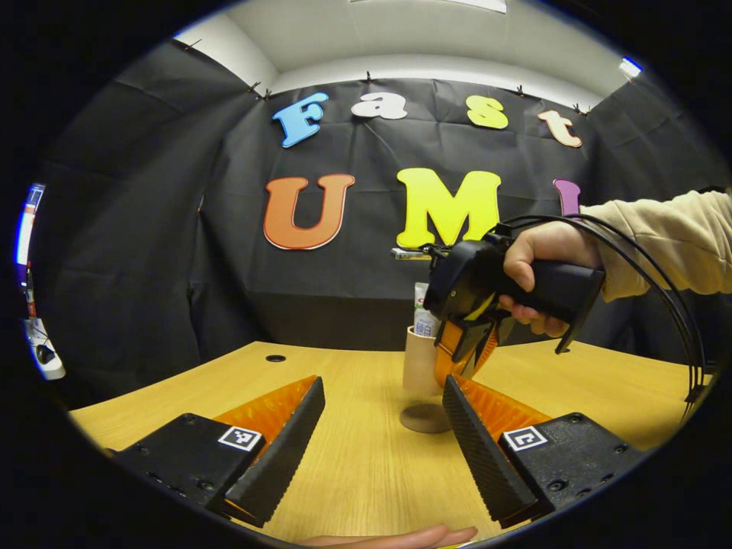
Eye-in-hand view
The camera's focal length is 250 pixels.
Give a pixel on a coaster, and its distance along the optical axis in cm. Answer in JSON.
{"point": [424, 418], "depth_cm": 29}
